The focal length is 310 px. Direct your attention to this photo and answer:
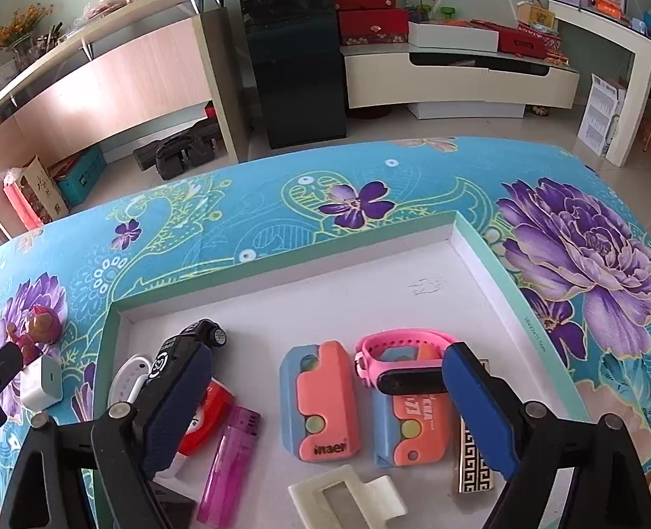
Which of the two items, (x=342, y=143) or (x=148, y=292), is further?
(x=342, y=143)

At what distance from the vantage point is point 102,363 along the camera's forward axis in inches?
7.05

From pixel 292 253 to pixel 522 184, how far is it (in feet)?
0.824

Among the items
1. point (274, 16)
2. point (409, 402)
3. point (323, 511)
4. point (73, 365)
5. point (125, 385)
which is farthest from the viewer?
point (274, 16)

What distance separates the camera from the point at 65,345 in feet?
0.712

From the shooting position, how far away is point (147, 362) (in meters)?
0.190

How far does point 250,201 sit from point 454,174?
0.692ft

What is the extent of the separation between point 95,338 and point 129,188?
1.235 m

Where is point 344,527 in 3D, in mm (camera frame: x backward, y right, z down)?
(-109, 9, 125)

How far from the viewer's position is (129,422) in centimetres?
6.3

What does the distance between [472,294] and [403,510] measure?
157mm

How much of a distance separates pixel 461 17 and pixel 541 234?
1591mm

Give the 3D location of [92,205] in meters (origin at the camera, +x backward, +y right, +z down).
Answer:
(-1.159, -1.101, -0.274)

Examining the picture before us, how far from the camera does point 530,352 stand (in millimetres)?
167

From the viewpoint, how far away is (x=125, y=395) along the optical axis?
181 millimetres

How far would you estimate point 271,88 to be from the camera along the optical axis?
1.018 m

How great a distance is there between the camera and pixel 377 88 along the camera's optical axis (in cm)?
109.3

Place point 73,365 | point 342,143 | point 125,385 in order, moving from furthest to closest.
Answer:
point 342,143
point 73,365
point 125,385

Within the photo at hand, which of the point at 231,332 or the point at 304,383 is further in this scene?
the point at 231,332

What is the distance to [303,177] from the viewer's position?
0.312 m

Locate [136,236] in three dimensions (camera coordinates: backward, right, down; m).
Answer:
(-0.289, -0.201, -0.030)

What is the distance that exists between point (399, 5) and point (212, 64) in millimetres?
991

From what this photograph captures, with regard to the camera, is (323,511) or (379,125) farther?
(379,125)
